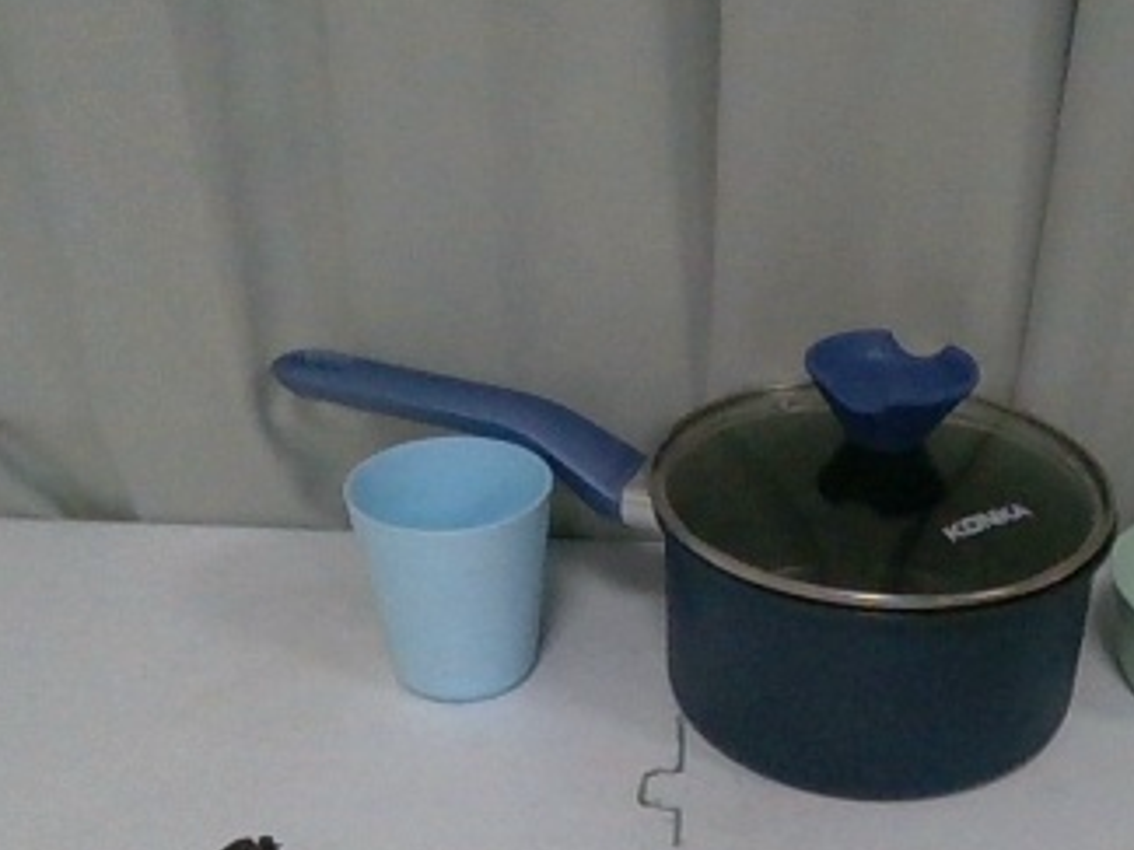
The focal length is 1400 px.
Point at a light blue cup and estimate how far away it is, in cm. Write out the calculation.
Position in the image: (453, 627)
Edge pixels: (448, 438), (448, 697)
Apparent size = 697 − 438 = 259 px
Physical size ≈ 10.3 cm
Depth = focal length × physical size ÷ apparent size = 1400 × 10.3 ÷ 259 = 55.7 cm
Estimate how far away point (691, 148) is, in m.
0.54
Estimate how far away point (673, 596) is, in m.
0.52
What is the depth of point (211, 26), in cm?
51.4
